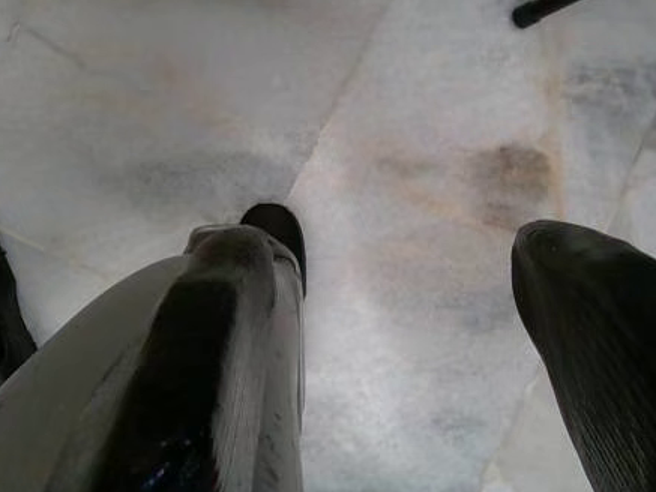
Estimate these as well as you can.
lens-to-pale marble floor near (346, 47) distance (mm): 616
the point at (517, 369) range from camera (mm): 653
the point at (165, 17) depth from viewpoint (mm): 602
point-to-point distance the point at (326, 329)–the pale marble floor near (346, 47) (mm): 293
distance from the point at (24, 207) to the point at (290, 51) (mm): 311
